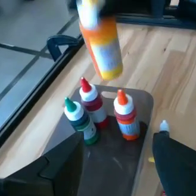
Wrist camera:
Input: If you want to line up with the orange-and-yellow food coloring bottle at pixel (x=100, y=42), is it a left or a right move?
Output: left
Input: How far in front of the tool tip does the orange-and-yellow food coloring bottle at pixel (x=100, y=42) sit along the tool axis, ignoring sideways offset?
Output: 95 millimeters
